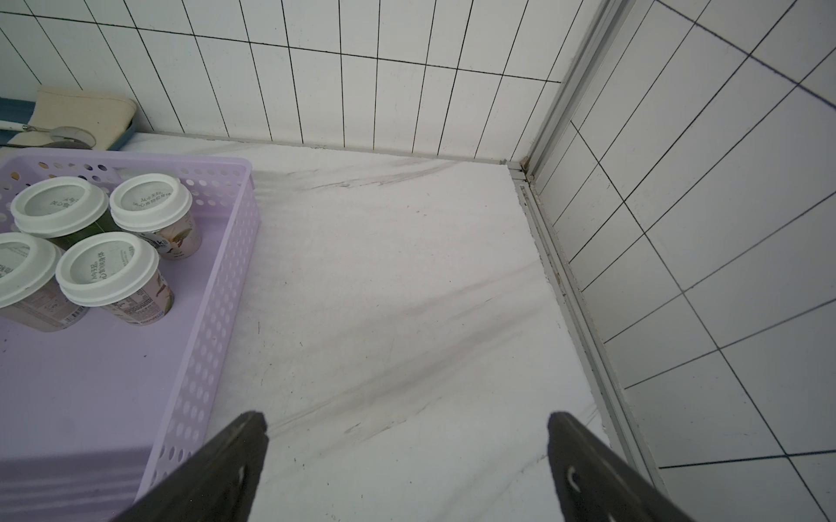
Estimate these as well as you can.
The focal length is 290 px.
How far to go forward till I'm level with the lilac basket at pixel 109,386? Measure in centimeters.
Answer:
About 13.3 centimeters.
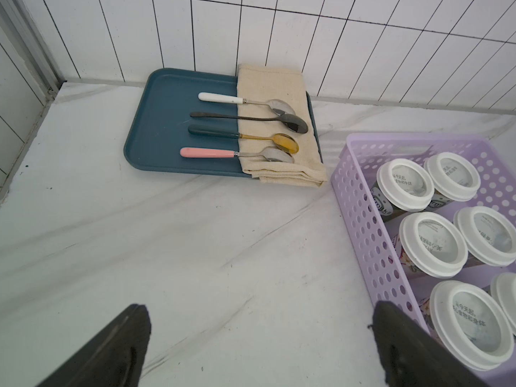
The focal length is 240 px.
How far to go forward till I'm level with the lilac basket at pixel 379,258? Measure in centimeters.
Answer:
About 14.7 centimeters.
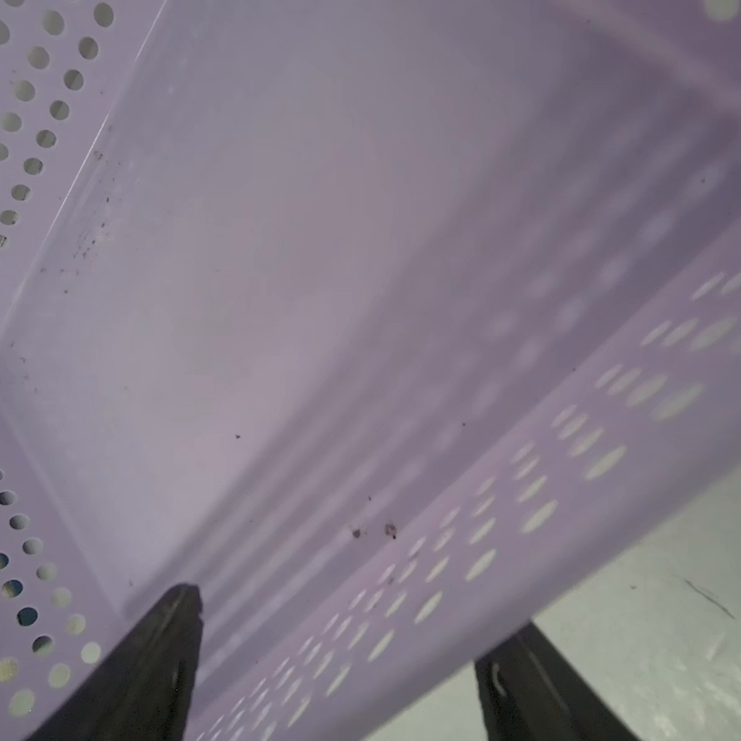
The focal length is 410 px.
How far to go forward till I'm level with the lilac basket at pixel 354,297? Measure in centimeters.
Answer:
About 9.3 centimeters.
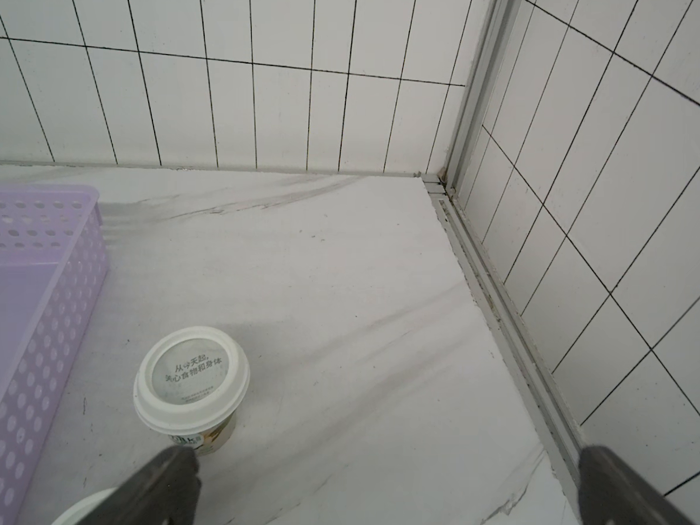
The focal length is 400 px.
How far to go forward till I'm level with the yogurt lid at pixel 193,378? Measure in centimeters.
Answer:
About 14.5 centimeters.
